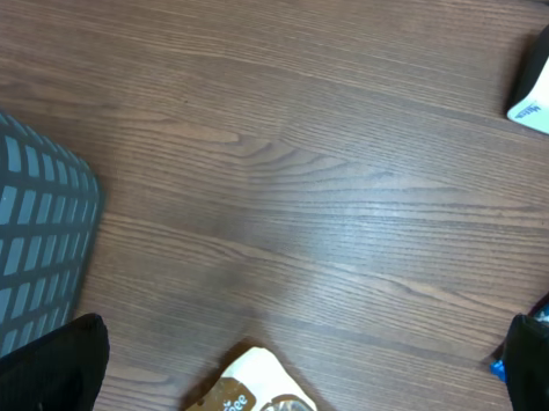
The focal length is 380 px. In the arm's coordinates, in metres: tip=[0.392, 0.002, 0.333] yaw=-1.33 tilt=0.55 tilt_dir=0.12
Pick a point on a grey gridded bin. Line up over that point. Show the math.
Grey gridded bin: pixel (14, 190)
Going straight down, the gripper lands at: (278, 258)
Error right in the image ≈ -0.172 m
Error up in the image ≈ 0.053 m
Image right, in the arm's axes = (cos(yaw), sin(yaw)) = (cos(-1.33), sin(-1.33)) = (0.238, -0.971)
Image up, in the arm's axes = (-sin(yaw), cos(yaw)) = (0.971, 0.238)
Move = error right × image right + error up × image up = -0.172 × (0.238, -0.971) + 0.053 × (0.971, 0.238) = (0.011, 0.180) m
New position = tip + move = (0.392, 0.002) + (0.011, 0.180) = (0.403, 0.182) m
Distance to move = √(0.011² + 0.180²) = 0.180 m
Lined up already (within 0.02 m)? 0.180 ≥ 0.02, so no
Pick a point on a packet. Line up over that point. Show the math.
Packet: pixel (256, 387)
Going straight down, the gripper lands at: (278, 258)
Error right in the image ≈ -0.022 m
Error up in the image ≈ -0.135 m
Image right, in the arm's axes = (cos(yaw), sin(yaw)) = (cos(-1.33), sin(-1.33)) = (0.238, -0.971)
Image up, in the arm's axes = (-sin(yaw), cos(yaw)) = (0.971, 0.238)
Move = error right × image right + error up × image up = -0.022 × (0.238, -0.971) + (-0.135) × (0.971, 0.238) = (-0.136, -0.011) m
New position = tip + move = (0.392, 0.002) + (-0.136, -0.011) = (0.256, -0.009) m
Distance to move = √((-0.136)² + (-0.011)²) = 0.136 m
Lined up already (within 0.02 m)? 0.136 ≥ 0.02, so no
